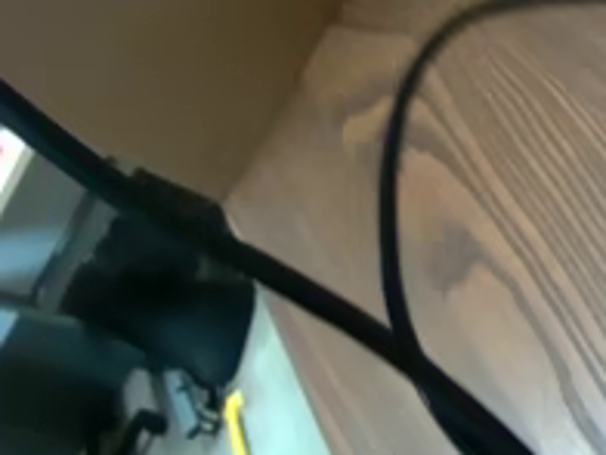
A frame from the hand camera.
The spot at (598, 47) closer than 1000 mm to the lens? Yes.
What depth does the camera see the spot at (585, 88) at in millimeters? 574
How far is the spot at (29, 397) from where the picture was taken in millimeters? 2867
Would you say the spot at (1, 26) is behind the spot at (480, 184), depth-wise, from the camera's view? Yes.
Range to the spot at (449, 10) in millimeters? 721
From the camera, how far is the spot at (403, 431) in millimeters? 629
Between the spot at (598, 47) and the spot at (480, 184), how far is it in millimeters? 115
